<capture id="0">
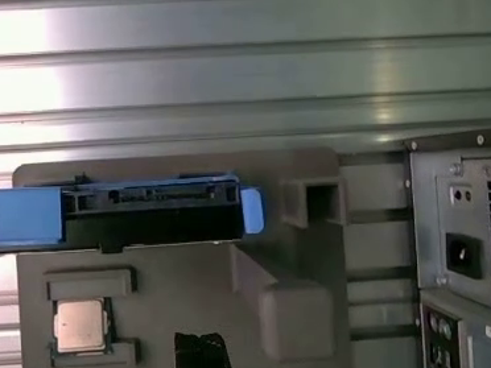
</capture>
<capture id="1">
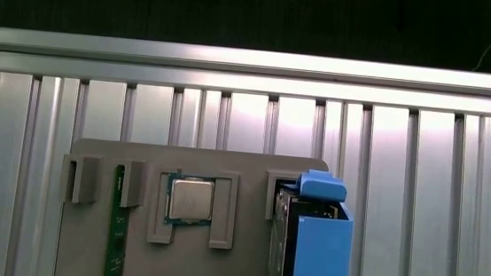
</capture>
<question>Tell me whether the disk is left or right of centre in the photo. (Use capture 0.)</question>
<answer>left</answer>
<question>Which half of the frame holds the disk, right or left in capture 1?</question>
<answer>right</answer>
